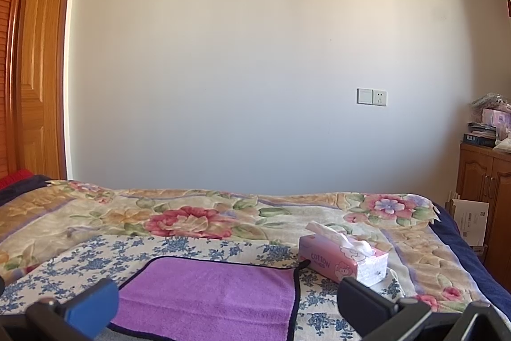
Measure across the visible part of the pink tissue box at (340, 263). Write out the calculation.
True span ≈ 6.2 cm
Edges: (336, 282), (345, 247)
Apparent span = √((345 - 336)² + (282 - 247)²) = 36 px
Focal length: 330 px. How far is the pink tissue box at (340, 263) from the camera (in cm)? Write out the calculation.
Distance from the camera = focal length × true span / apparent span = 330 × 6.2 / 36 = 56.8 cm
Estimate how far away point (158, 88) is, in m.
1.90
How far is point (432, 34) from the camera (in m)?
1.49
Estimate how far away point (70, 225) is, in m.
0.88
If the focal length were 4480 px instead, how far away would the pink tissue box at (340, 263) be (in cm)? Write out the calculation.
Distance from the camera = focal length × true span / apparent span = 4480 × 6.2 / 36 = 771.6 cm
